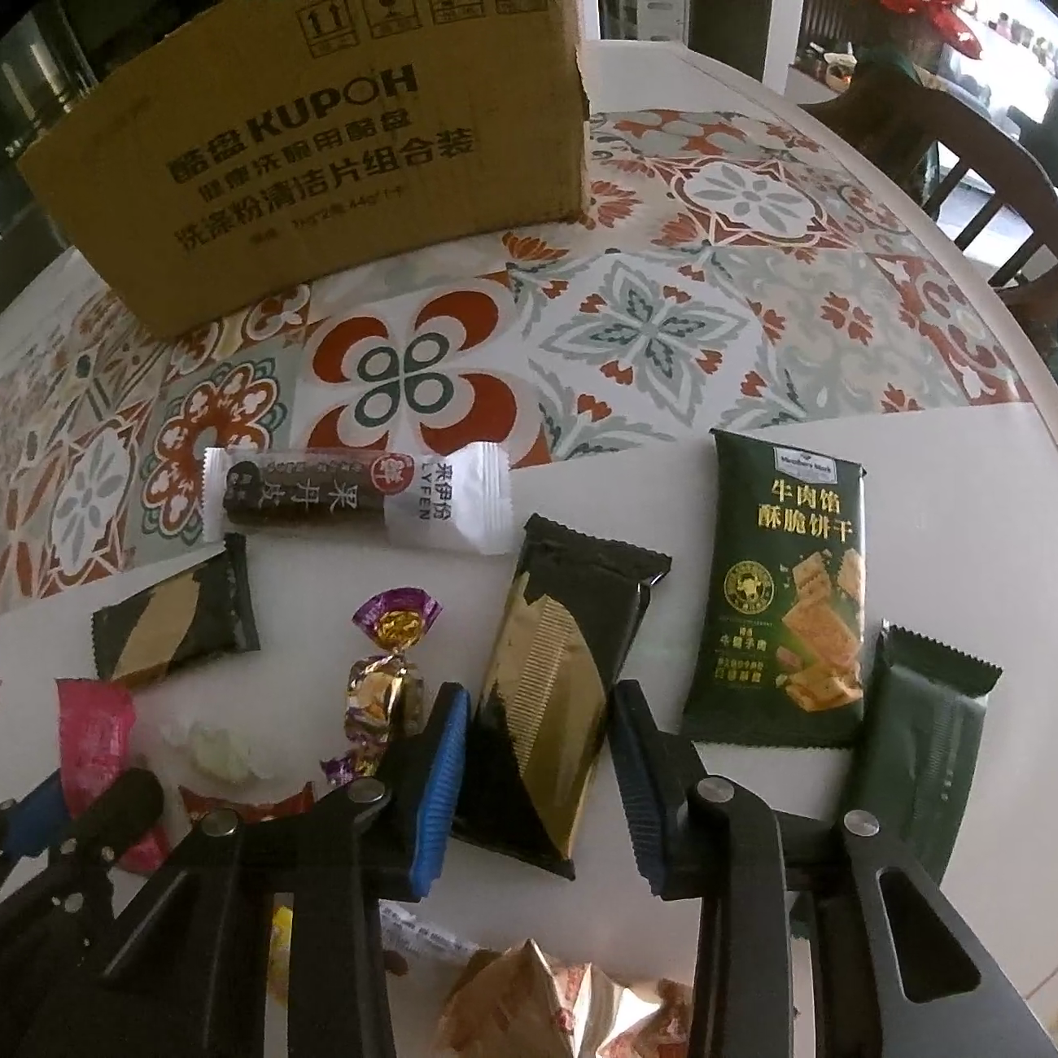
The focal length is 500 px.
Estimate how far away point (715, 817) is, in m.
0.067
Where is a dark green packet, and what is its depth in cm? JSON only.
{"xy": [927, 699], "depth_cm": 10.6}
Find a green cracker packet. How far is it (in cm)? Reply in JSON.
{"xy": [777, 674], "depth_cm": 11.4}
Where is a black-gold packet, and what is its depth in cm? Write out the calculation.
Position in the image: (579, 596)
Endpoints: (486, 675), (605, 713)
Size in the image = √((605 - 486)² + (713 - 675)²) = 125 px
Physical size ≈ 2.9 cm
Depth = focal length · physical size / size in the image = 500 · 2.9 / 125 = 11.6 cm
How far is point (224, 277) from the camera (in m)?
0.170
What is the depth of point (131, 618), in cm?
13.7
